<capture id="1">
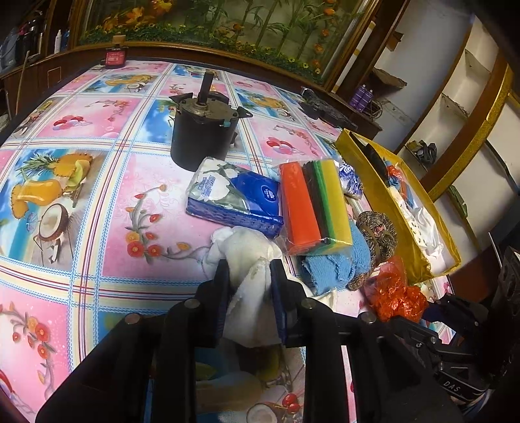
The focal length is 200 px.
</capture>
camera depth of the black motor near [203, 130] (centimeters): 14.4
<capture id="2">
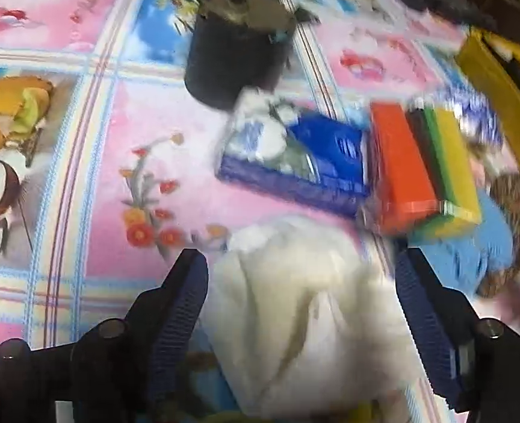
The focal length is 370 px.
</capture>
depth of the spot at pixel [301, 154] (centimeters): 16.2
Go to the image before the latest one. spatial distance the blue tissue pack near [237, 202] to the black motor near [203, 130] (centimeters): 6.4
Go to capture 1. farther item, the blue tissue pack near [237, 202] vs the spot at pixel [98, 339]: blue tissue pack near [237, 202]
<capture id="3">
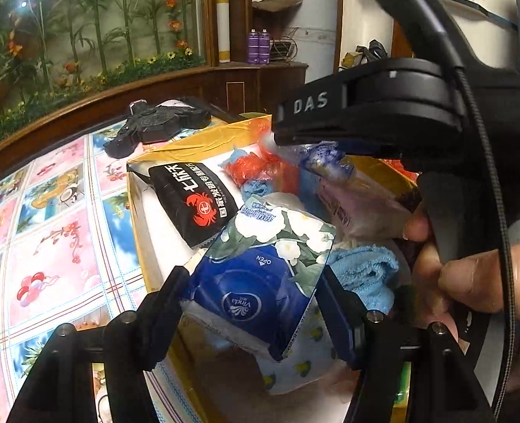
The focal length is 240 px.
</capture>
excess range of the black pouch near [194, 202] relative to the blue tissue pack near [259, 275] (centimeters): 7.8
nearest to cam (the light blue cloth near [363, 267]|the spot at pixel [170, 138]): light blue cloth near [363, 267]
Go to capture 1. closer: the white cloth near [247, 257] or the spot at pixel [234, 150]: white cloth near [247, 257]
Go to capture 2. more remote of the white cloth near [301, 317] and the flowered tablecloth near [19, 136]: flowered tablecloth
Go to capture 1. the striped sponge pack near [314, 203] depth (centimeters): 13.3
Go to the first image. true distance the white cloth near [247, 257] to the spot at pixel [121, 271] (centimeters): 7.9
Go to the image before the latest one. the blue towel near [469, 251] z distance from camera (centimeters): 14.4
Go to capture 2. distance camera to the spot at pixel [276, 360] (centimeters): 12.0
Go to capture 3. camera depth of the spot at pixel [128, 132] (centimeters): 31.8
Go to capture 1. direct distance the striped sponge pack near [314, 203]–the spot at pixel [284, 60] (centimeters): 132.0
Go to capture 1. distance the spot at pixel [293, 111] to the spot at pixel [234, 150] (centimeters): 25.9
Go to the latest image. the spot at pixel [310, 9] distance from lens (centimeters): 101.5
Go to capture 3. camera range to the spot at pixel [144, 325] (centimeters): 6.9
